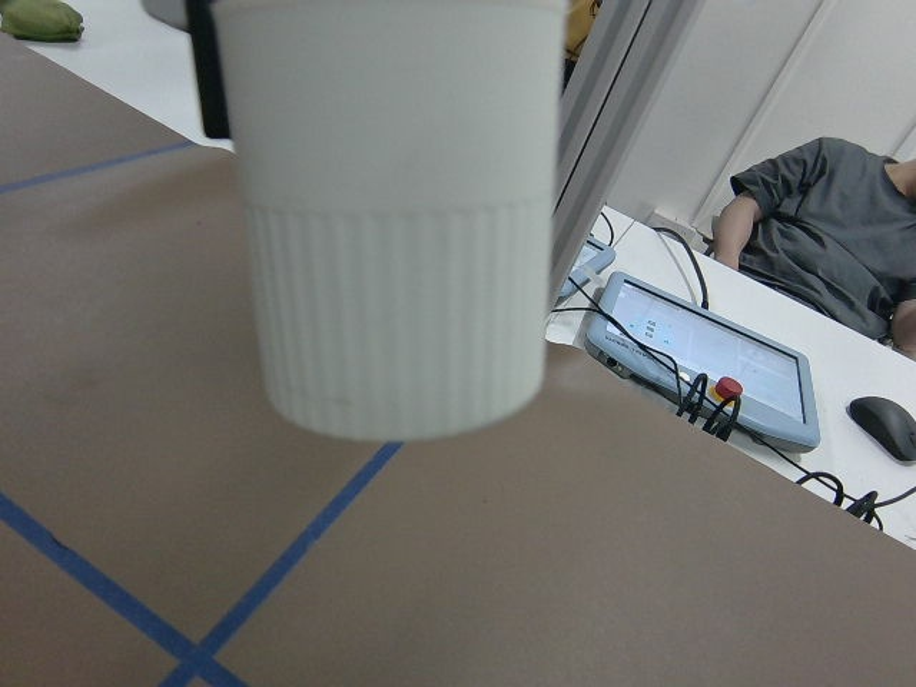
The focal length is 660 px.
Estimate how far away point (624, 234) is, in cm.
117.3
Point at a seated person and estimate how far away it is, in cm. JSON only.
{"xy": [830, 215], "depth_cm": 158.7}
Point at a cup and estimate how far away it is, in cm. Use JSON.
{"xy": [394, 258], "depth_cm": 11.2}
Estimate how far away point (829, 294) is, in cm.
151.1
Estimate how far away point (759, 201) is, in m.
1.673
